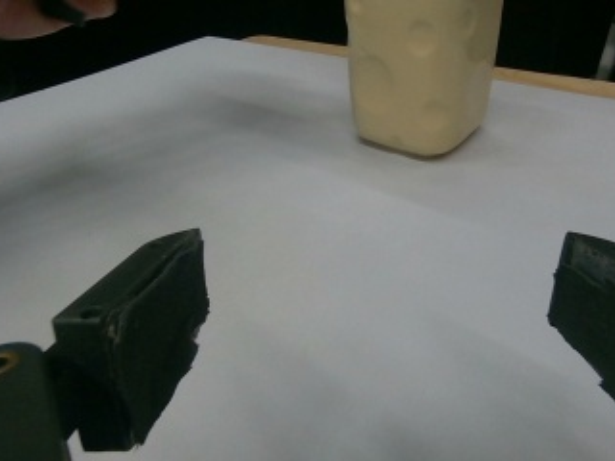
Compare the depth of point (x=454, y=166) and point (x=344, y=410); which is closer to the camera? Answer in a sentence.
Point (x=344, y=410) is closest.
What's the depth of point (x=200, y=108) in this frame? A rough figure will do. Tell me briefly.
About 16 inches.
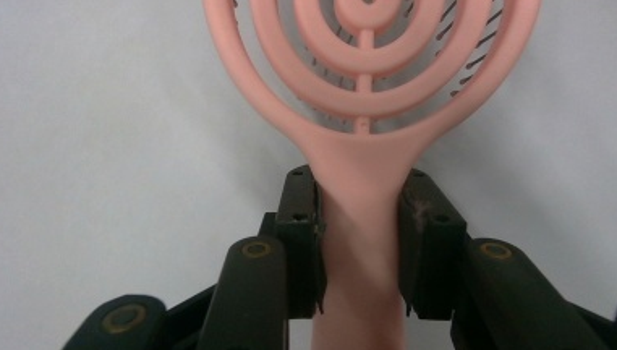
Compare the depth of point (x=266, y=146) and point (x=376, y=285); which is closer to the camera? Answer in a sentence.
Point (x=376, y=285) is closest.
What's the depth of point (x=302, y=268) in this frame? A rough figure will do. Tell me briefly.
About 3 inches.
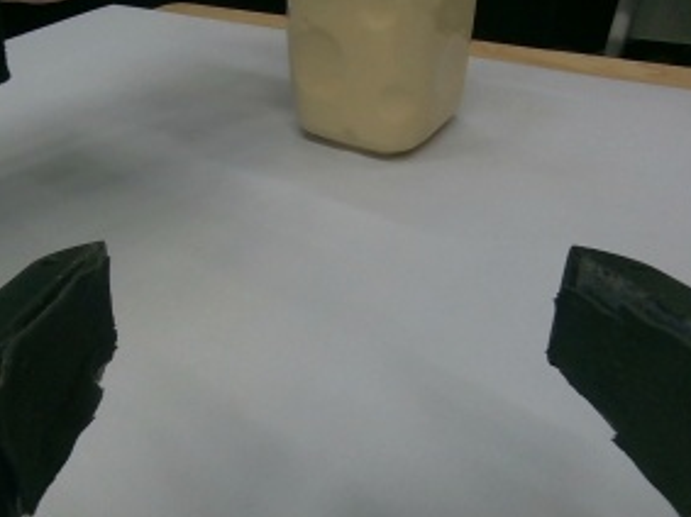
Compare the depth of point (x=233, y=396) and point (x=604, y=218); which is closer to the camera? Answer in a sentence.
Point (x=233, y=396) is closest.
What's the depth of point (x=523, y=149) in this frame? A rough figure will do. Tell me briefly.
About 12 inches.
